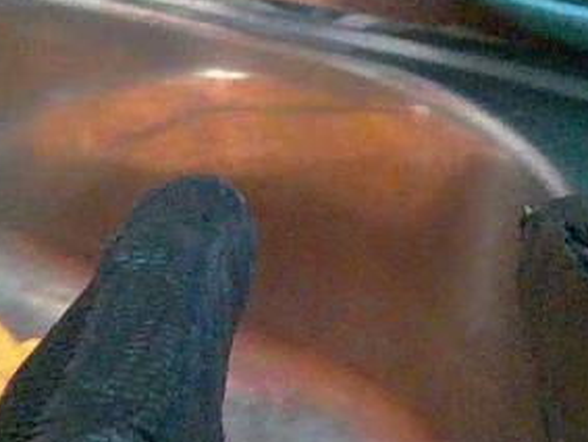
the spot at 362,50 compared to the spot at 219,318, nearer - the spot at 219,318
camera depth of the spot at 397,123 - 26 centimetres
the spot at 264,382 vs the spot at 260,92 closest - the spot at 260,92
the spot at 260,92 ↔ the spot at 397,123 distance - 6 centimetres
camera proximity the spot at 119,399 vs the spot at 408,409 - the spot at 119,399
